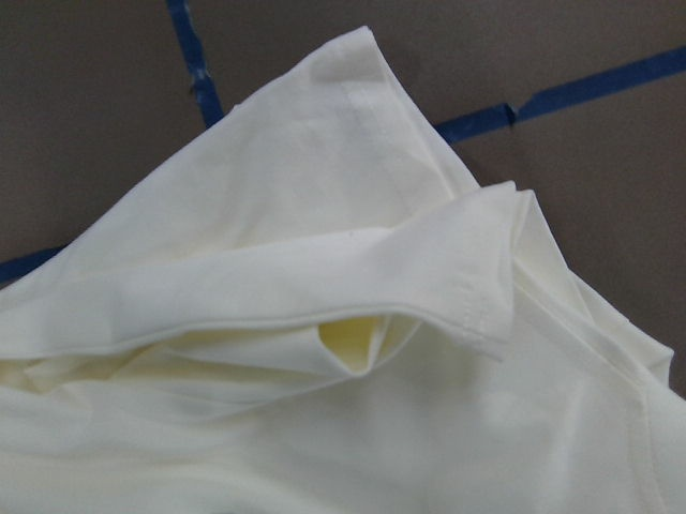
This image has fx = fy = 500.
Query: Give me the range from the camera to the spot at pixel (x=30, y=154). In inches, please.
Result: 9.6
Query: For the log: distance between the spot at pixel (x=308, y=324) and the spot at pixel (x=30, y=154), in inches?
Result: 6.8
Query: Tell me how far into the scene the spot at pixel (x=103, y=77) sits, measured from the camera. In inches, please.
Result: 9.3
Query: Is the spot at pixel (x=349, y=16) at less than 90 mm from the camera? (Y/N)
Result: N
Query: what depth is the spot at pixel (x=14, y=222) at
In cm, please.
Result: 24.7
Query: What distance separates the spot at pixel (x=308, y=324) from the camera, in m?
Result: 0.177
